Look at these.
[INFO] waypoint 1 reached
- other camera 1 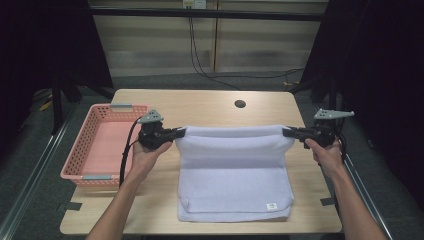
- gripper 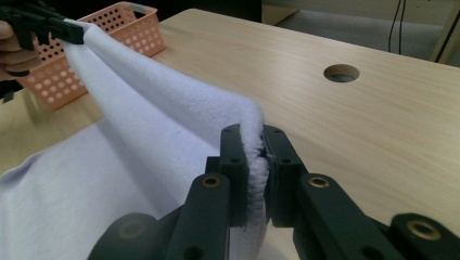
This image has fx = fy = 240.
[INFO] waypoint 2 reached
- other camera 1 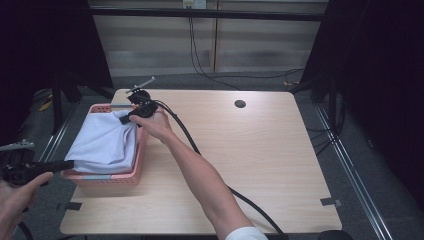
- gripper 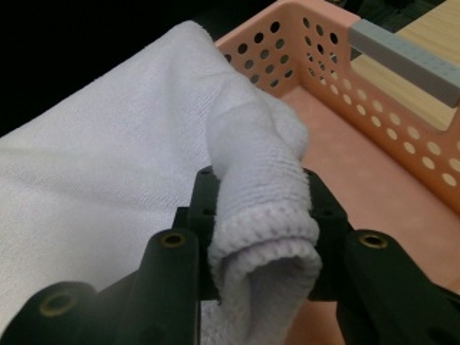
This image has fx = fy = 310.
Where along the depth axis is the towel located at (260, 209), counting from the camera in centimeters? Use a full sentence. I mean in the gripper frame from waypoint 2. As far as I can tell, the towel located at (260, 209) is 6.9 cm from the camera.
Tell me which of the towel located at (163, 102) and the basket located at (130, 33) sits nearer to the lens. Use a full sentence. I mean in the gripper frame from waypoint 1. Between the basket located at (130, 33) and the towel located at (163, 102), the nearer to the camera turns out to be the towel.
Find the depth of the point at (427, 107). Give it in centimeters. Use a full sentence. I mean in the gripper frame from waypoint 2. As far as I can tell, the point at (427, 107) is 23.3 cm from the camera.
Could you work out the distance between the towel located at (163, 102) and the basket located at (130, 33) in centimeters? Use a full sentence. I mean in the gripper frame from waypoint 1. The distance separating the towel located at (163, 102) and the basket located at (130, 33) is roughly 37.0 cm.
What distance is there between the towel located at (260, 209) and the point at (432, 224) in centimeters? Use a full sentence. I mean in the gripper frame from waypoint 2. distance from the towel located at (260, 209) to the point at (432, 224) is roughly 17.2 cm
